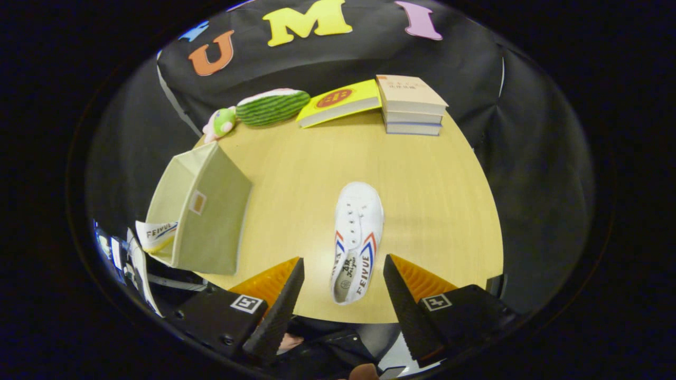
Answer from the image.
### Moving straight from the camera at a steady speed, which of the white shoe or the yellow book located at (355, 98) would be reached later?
The yellow book.

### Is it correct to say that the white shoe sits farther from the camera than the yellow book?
No.

